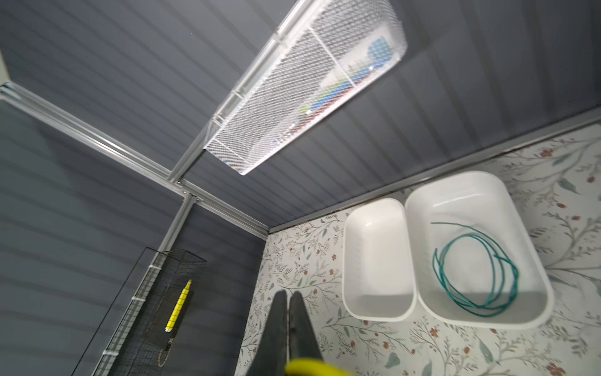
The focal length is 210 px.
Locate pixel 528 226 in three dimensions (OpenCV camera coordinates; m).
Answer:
(0.402, 0.068, 0.354)

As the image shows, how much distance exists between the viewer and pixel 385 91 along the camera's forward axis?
423 mm

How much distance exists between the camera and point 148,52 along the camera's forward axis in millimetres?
448

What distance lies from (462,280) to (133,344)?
836mm

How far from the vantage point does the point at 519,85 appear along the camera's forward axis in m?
0.37

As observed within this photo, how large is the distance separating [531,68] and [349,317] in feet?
1.86

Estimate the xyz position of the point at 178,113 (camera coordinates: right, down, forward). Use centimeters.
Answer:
(-29.9, -17.5, 56.8)

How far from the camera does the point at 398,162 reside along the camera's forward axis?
0.56 metres

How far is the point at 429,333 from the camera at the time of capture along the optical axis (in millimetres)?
382

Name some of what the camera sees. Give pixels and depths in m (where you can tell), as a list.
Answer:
- green cable [478, 305]
- white bin [533, 254]: 0.290 m

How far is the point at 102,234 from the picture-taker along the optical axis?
63.7 centimetres

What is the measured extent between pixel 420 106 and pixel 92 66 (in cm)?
75.0

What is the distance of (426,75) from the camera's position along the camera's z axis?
0.39 metres

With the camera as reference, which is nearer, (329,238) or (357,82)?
(357,82)

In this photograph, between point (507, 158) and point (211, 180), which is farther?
point (211, 180)

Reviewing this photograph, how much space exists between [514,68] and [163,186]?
0.98 metres

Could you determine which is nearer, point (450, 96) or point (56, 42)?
point (450, 96)

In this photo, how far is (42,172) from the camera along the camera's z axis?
597 mm
